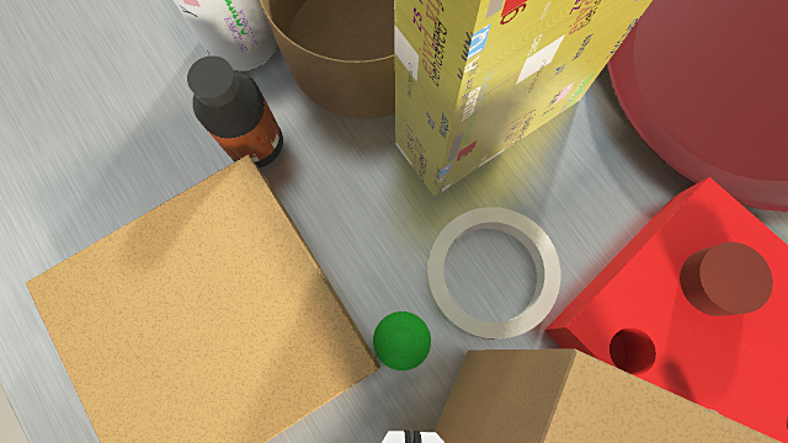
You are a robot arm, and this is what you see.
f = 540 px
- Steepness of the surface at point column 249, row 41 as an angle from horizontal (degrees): 90
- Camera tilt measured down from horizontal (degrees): 77
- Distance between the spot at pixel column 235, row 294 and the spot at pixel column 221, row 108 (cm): 13
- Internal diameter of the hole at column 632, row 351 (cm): 3
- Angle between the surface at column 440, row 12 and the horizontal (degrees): 90
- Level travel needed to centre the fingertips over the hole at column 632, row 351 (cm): 16
